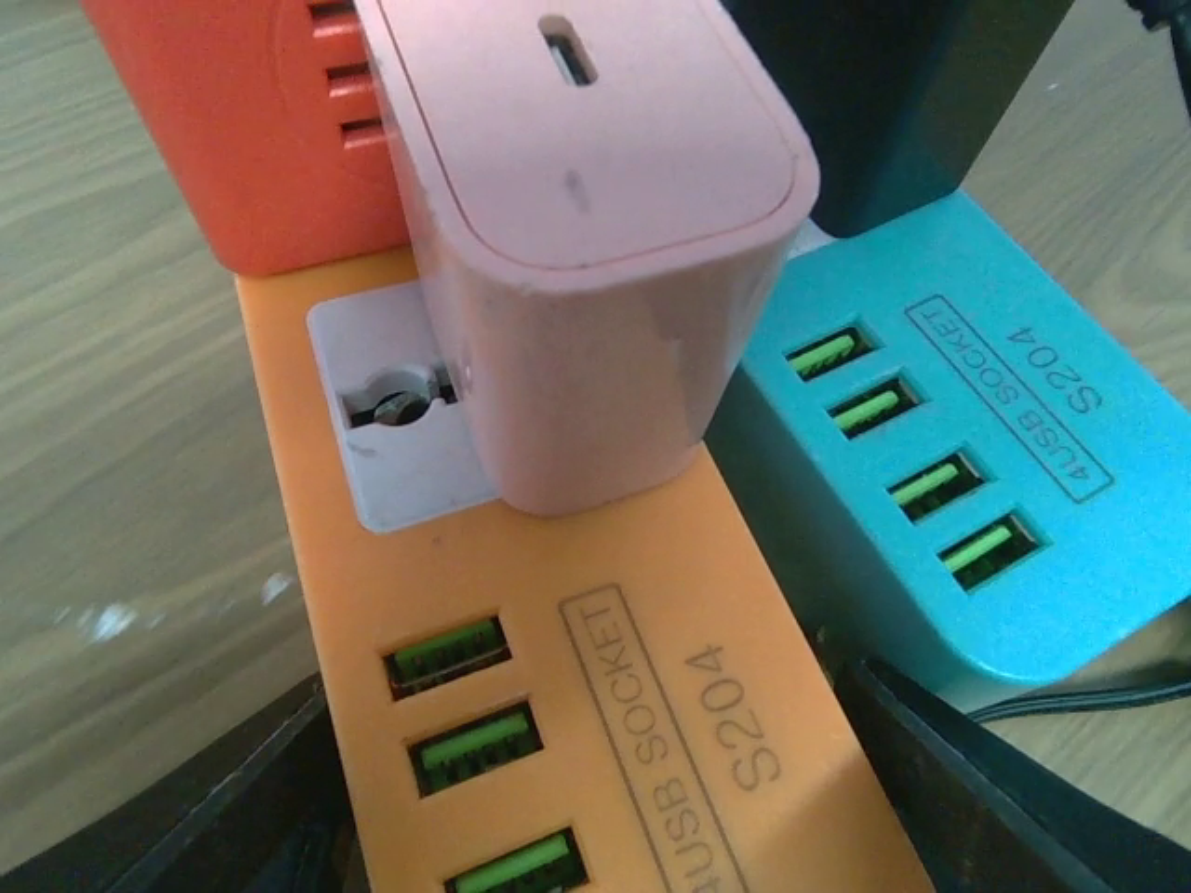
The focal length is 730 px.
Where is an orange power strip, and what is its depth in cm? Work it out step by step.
Position in the image: (602, 711)
Edges: (318, 644), (755, 545)
Size in the image = √((755 - 318)² + (644 - 545)²) = 448 px
Real size ≈ 4.7 cm
Distance from the camera = focal length · real size / size in the image = 730 · 4.7 / 448 = 7.7 cm
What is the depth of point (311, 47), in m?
0.07
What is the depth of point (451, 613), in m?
0.08
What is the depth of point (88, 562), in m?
0.11
